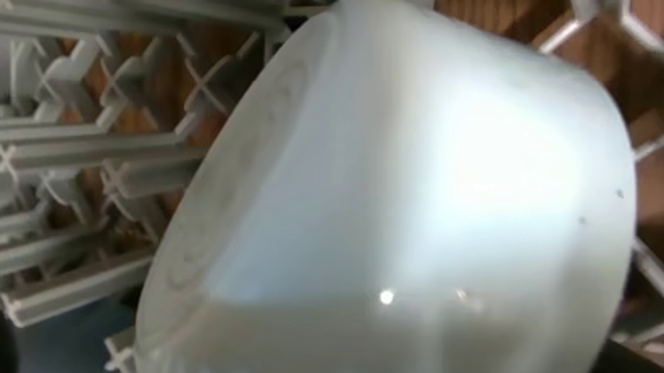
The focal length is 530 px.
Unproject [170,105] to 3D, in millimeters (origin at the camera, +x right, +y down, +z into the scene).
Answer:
(-78, -39, 242)

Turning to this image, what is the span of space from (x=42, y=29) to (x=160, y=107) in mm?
82

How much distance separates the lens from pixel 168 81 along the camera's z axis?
0.242 meters

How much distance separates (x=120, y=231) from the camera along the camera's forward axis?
26.5 centimetres

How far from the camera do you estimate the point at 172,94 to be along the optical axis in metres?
0.242

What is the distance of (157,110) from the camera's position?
24.5 cm

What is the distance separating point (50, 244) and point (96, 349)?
9.8cm

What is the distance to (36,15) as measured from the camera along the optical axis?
0.630 ft

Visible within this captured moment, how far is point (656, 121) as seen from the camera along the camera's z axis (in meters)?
0.163

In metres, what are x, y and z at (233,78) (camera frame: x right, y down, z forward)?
(-0.042, -0.046, 0.218)

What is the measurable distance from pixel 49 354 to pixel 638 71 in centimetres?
21.2

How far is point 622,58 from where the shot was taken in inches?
6.47

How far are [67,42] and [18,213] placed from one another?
108 mm

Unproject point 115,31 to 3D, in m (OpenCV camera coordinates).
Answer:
(-0.114, -0.082, 0.260)

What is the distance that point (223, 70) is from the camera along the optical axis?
0.218 metres

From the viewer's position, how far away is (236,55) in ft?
0.708

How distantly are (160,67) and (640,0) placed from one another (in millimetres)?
189

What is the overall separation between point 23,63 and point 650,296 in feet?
1.069
